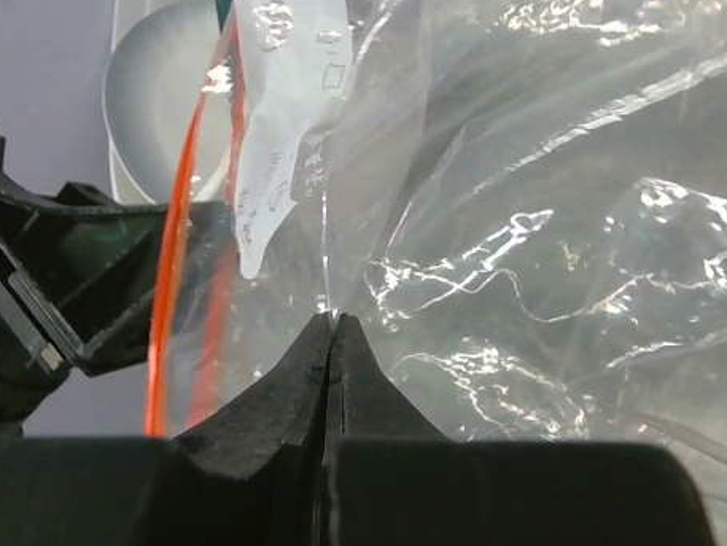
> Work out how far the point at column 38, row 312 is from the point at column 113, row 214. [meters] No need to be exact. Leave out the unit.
0.05
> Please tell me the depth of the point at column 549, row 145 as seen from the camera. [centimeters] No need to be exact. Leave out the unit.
37
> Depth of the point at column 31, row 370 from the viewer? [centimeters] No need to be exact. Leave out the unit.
29
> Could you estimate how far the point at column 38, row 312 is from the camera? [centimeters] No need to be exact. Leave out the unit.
26
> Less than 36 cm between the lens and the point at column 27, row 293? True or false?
True.
